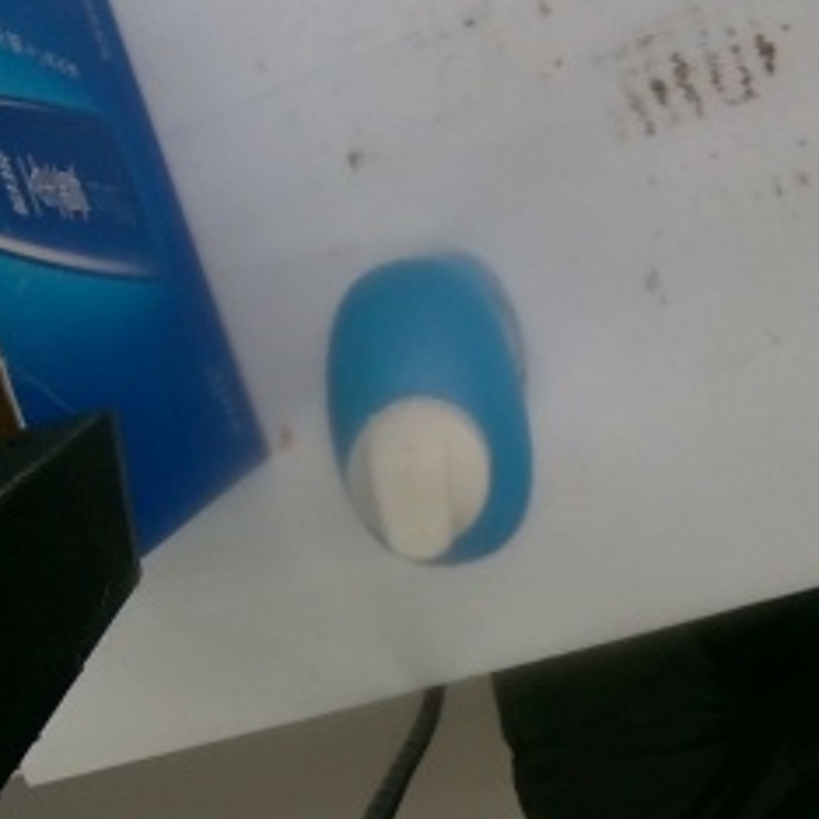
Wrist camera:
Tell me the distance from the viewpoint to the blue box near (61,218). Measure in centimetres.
25.1 cm.

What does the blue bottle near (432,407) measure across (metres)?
0.049 m.

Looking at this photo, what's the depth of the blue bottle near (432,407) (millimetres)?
176 mm.

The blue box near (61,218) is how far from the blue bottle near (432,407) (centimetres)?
15.7 cm.

